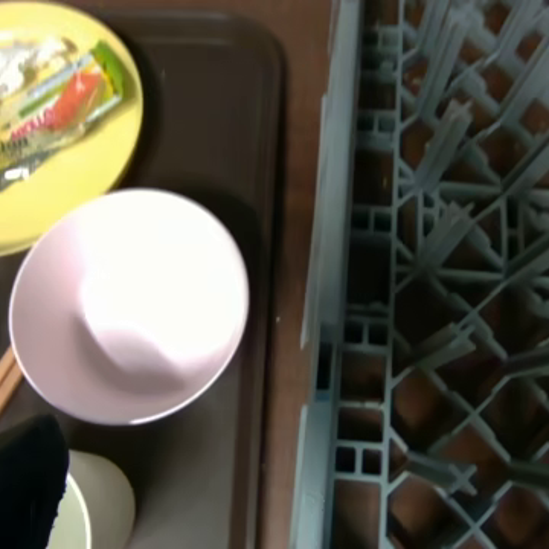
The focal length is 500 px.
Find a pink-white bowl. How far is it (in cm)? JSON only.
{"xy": [130, 305], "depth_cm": 28.8}
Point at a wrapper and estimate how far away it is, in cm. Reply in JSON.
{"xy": [31, 124], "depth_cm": 31.3}
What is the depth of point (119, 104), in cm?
32.4
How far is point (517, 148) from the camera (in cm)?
31.5
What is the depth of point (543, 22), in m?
0.301
